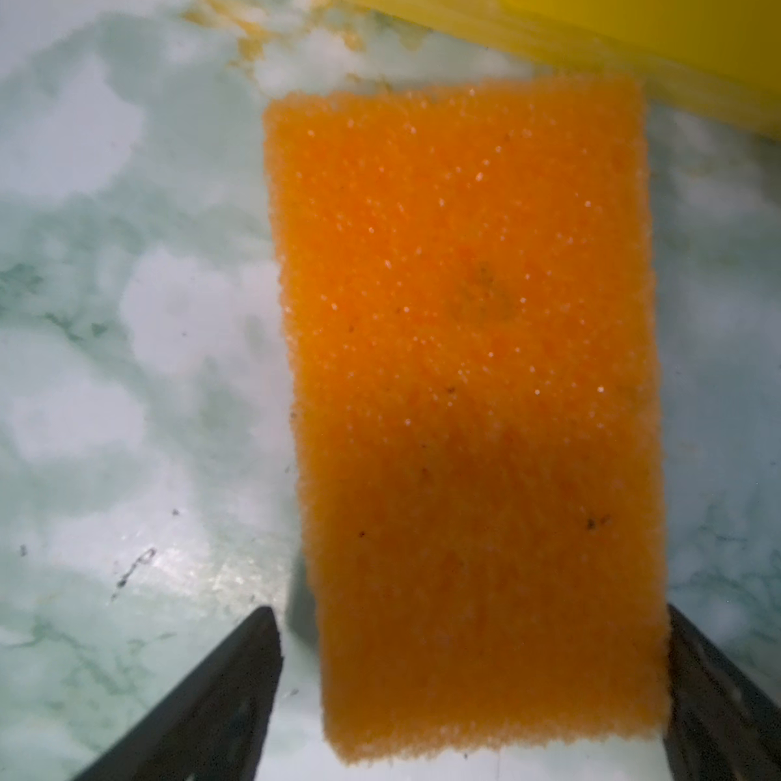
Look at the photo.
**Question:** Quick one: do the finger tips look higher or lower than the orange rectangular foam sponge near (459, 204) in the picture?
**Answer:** lower

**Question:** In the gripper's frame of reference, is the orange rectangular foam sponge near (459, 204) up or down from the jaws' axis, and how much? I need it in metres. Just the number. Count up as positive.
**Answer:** 0.079

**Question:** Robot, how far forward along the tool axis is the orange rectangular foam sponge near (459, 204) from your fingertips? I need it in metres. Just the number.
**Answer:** 0.022

